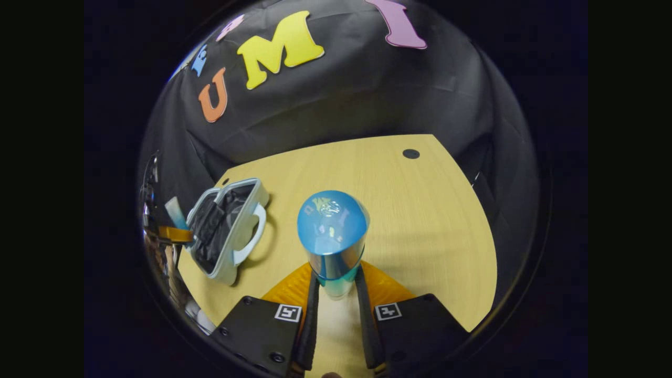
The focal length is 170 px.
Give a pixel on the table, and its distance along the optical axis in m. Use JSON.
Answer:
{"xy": [420, 210], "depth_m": 0.285}

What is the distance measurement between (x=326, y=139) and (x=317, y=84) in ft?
0.809

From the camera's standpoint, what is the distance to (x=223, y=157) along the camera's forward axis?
0.823 m

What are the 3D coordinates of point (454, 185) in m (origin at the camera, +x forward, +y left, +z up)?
(0.304, -0.264, 0.019)

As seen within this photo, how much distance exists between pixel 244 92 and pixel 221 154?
492 mm

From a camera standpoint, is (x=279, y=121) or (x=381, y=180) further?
(x=279, y=121)

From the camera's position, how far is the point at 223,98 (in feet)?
1.684

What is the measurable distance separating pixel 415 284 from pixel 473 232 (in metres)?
0.149

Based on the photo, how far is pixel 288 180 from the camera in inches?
19.51

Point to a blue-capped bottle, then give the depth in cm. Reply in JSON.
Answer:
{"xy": [331, 231], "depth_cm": 7.4}

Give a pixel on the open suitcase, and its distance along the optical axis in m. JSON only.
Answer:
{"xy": [238, 237], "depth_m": 0.314}

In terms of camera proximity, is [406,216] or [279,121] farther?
[279,121]

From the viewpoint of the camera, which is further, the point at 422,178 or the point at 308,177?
the point at 308,177

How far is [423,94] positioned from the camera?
15.21 inches

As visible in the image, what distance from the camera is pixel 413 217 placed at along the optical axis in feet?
0.916

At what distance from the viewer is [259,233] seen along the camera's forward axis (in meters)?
0.302

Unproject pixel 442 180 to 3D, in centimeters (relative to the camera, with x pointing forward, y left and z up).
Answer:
(32.4, -24.3, 3.0)

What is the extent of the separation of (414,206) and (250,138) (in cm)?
74.6

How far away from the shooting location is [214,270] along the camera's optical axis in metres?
0.227

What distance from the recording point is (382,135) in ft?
1.778
